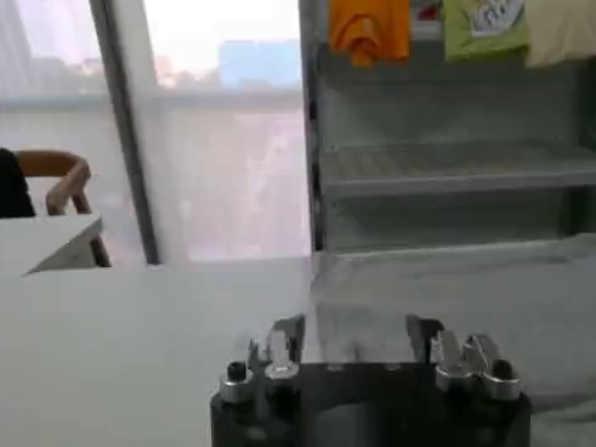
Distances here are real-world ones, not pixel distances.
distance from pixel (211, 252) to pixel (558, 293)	59.7 in
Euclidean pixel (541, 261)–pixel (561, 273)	1.2 in
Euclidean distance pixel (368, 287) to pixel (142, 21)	57.1 in
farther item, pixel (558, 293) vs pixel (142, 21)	Pixel (142, 21)
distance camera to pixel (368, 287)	16.3 in
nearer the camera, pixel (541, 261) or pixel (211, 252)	Pixel (541, 261)
